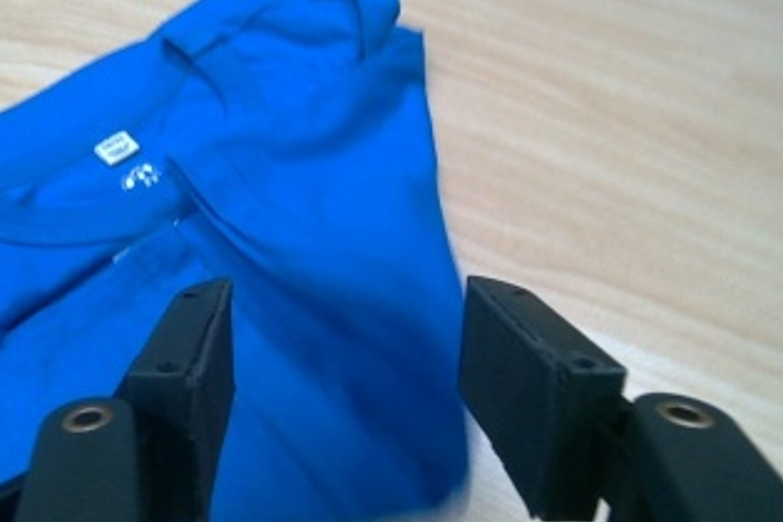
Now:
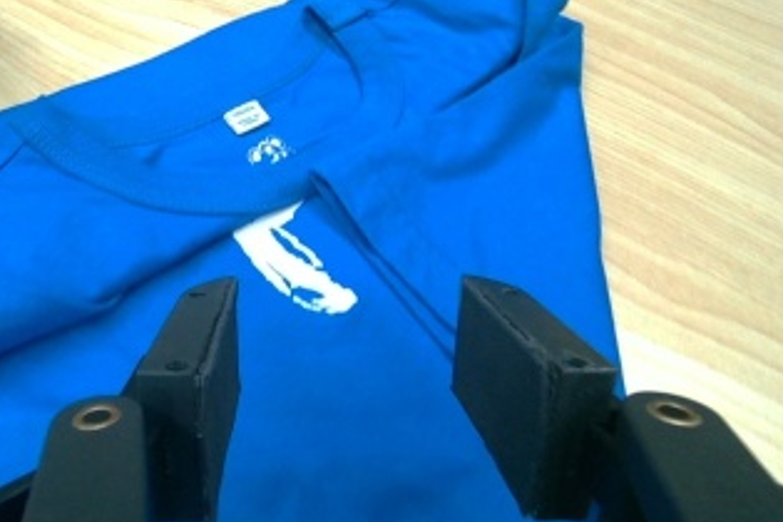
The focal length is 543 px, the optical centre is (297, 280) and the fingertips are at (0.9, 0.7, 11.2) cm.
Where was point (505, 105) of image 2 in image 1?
[350, 103]
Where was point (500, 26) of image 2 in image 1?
[343, 38]
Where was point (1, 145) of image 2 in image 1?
out of view
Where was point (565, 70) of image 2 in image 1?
[408, 71]
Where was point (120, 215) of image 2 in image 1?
out of view
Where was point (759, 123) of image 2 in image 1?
[579, 100]
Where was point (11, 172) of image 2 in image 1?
out of view
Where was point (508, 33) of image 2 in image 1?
[350, 44]
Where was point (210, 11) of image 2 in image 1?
[73, 52]
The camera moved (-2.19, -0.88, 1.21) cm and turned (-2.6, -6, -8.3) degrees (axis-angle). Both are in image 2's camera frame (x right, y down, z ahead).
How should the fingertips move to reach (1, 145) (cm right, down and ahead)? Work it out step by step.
In image 1: out of view, so can't triangulate
Estimated depth ~ 18.6 cm
Right of the camera = (x - centre x) * depth / focal length = (1 - 297) * 18.6 / 543 = -10.1 cm
Down from the camera = (y - centre y) * depth / focal length = (145 - 280) * 18.6 / 543 = -4.6 cm
Offset = (right, down, depth) - fingertips = (-10.1, -4.6, 18.6) - (0.9, 0.7, 11.2) = (-11.0, -5.3, 7.4) cm
Between the fingers? no
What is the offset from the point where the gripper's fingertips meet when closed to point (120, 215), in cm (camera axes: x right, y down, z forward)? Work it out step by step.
In image 1: out of view, so can't triangulate
Estimated depth ~ 18.0 cm
Right of the camera = (x - centre x) * depth / focal length = (120 - 297) * 18.0 / 543 = -5.9 cm
Down from the camera = (y - centre y) * depth / focal length = (215 - 280) * 18.0 / 543 = -2.2 cm
Offset = (right, down, depth) - fingertips = (-5.9, -2.2, 18.0) - (0.9, 0.7, 11.2) = (-6.8, -2.9, 6.8) cm
Between the fingers? no
